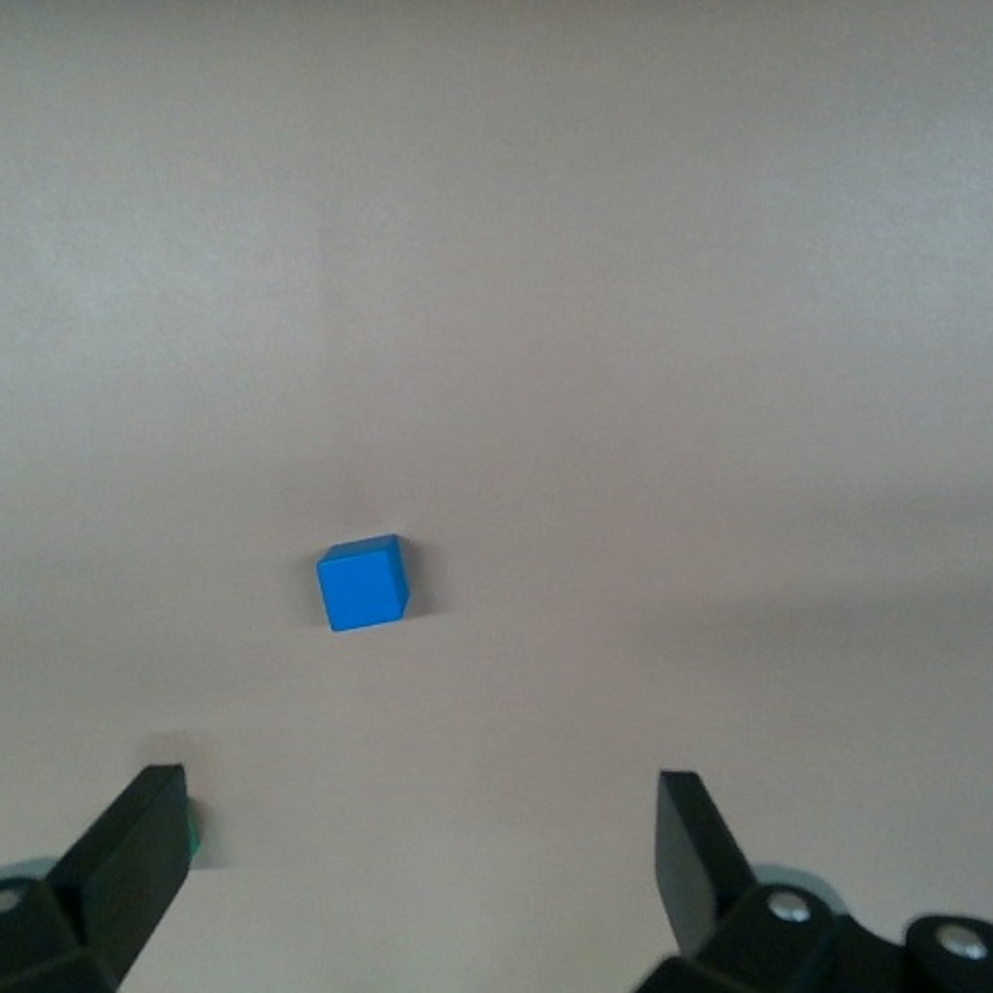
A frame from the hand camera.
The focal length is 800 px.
Only counting the approach direction, the blue cube is forward of the fingertip plane by 0.362 metres.
Relative to my fingers, the blue cube is on my left.
